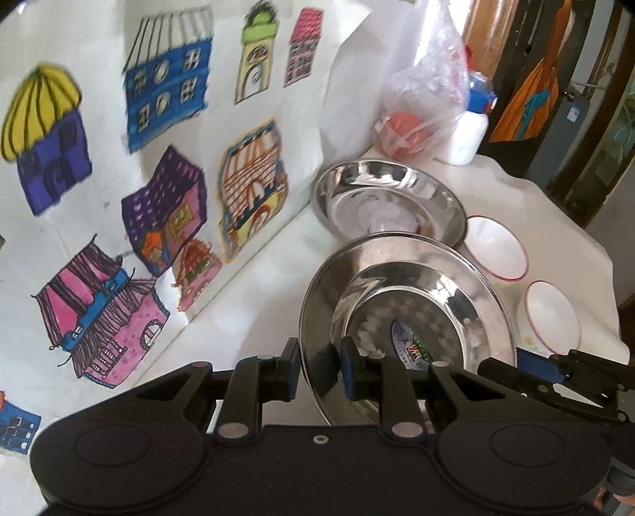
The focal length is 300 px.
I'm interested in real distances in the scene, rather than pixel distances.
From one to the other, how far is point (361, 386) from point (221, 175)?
5.94 inches

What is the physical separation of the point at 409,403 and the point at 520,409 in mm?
31

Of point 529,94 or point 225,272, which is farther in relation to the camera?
point 529,94

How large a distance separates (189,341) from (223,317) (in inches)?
1.32

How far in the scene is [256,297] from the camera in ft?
0.79

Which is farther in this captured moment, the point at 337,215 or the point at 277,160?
the point at 337,215

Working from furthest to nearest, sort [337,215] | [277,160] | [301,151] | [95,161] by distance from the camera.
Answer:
[337,215] → [301,151] → [277,160] → [95,161]

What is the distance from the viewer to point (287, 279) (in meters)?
0.26

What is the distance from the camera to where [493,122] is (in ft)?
2.13

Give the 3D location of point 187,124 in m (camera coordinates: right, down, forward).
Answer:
(-0.068, -0.076, 0.128)

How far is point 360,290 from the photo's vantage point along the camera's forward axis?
180 millimetres

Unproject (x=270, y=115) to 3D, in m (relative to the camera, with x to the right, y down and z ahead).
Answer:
(-0.035, -0.111, 0.187)

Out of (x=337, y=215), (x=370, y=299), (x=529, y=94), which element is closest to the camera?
(x=370, y=299)

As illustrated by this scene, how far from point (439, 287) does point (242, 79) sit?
7.20 inches

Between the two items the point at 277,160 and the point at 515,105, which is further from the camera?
the point at 515,105

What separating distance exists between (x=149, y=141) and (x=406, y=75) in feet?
1.13

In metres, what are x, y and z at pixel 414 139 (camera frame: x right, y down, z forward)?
(0.126, -0.177, 0.354)

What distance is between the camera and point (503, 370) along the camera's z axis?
0.492 feet

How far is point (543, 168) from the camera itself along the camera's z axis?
55.13 inches

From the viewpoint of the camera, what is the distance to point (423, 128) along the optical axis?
346 millimetres

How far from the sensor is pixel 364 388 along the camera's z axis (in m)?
0.09

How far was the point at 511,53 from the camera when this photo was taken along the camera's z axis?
0.45m

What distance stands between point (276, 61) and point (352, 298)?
16.1 cm
